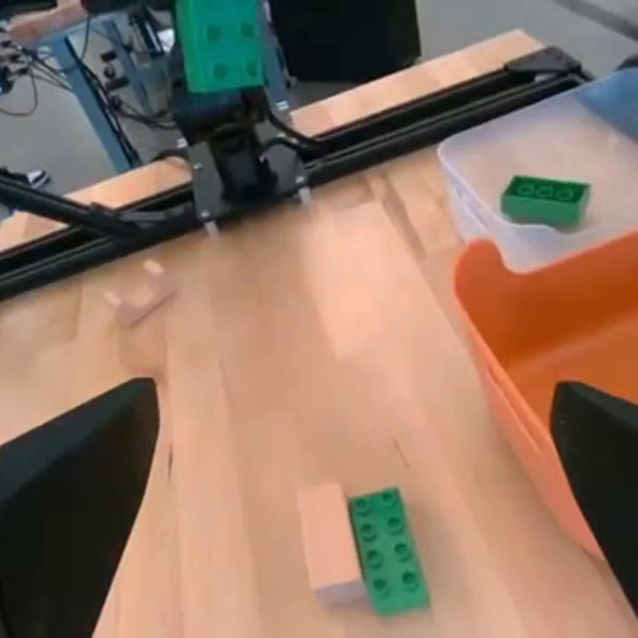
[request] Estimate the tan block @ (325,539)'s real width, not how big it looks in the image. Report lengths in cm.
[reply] 3.0 centimeters.
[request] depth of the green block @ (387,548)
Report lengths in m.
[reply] 0.326 meters.
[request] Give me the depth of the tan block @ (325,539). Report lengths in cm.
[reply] 33.1 centimeters.
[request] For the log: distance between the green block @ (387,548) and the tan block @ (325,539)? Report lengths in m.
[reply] 0.036 meters.
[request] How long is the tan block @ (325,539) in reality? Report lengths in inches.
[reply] 2.7 inches.
